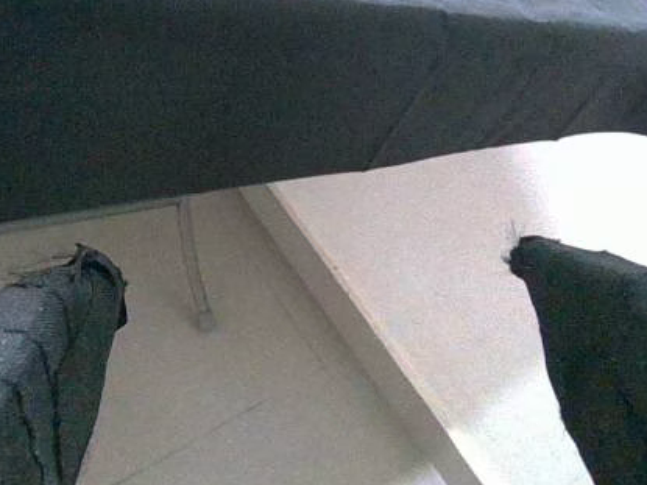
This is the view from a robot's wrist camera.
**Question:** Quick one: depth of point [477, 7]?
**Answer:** About 0.350 metres.

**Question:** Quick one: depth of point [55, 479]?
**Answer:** About 0.073 metres.

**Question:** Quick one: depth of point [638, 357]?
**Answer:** About 0.078 metres.

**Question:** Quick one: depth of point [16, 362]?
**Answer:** About 0.065 metres.

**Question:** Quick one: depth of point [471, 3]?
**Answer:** About 0.346 metres.

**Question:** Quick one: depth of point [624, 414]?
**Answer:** About 0.080 metres.

